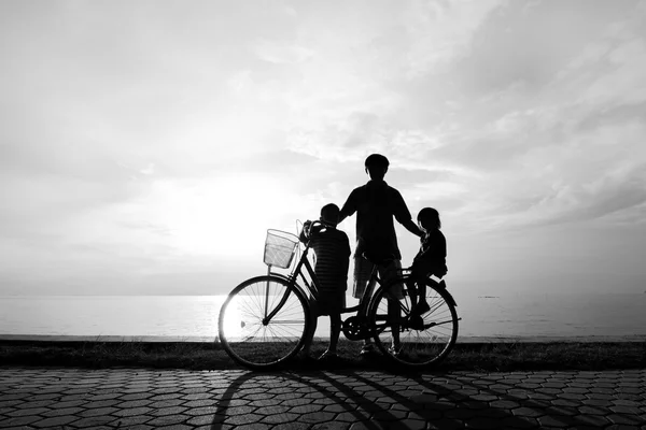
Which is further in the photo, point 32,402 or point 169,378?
point 169,378

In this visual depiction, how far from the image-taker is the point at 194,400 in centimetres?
324

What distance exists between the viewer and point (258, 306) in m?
4.54

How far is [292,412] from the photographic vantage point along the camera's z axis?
9.56ft

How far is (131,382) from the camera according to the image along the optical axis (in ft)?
12.8

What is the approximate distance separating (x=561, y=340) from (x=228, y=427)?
5319mm

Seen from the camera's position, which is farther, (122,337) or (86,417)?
(122,337)

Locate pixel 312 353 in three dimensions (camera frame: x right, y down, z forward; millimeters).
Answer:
(-133, 1792, 5293)

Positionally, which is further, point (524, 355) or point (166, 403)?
point (524, 355)

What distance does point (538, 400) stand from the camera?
3.21 meters

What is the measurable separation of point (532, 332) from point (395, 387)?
5503 cm

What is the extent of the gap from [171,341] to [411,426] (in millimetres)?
4281

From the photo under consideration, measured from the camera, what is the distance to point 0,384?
376 centimetres

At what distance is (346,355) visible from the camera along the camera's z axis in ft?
16.8

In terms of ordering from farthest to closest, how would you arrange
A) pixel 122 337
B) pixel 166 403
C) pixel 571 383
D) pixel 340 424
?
pixel 122 337
pixel 571 383
pixel 166 403
pixel 340 424

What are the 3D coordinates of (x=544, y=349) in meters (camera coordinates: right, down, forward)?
(2.94, 1.79, 5.43)

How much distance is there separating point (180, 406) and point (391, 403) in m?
1.59

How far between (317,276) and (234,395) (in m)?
1.76

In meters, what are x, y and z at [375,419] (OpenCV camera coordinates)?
(0.35, 1.38, 2.75)

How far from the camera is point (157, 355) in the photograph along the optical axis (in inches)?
202

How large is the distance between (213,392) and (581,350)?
4632 millimetres

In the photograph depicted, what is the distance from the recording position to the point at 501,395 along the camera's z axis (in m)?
3.38

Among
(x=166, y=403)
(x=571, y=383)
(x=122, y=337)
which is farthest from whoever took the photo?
(x=122, y=337)
